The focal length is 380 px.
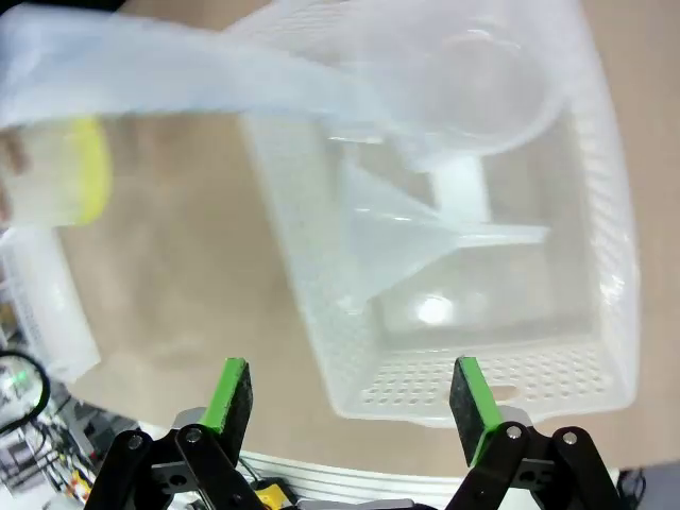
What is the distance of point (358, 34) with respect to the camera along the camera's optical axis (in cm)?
25.8

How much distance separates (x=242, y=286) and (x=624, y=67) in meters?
0.39

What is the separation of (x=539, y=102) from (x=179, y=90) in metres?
0.23

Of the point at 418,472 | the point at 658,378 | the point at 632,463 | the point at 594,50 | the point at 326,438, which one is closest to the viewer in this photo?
the point at 594,50

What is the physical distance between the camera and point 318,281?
268 millimetres

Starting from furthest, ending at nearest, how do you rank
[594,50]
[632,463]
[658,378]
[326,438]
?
[326,438] → [632,463] → [658,378] → [594,50]

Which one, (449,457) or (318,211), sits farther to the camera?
(449,457)

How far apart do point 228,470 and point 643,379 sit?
1.060 feet

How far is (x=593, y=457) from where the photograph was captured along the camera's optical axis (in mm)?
75

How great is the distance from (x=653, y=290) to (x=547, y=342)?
0.317ft

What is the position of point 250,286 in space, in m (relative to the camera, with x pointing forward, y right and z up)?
(0.377, -0.092, -0.024)

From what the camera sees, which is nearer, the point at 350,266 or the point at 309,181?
the point at 309,181

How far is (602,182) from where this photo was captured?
0.718ft

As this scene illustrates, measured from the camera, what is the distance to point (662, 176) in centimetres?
19.9

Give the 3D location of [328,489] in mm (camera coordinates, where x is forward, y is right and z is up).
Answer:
(635, -24, -427)

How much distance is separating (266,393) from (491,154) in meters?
0.34

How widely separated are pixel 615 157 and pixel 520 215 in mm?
99

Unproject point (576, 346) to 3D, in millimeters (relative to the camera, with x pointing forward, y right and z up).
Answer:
(256, 183, -66)

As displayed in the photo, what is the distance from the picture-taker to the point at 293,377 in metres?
0.39

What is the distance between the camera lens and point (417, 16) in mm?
237

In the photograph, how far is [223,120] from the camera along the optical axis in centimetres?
33.0

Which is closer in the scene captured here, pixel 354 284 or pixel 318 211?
pixel 318 211

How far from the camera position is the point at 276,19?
0.706 feet
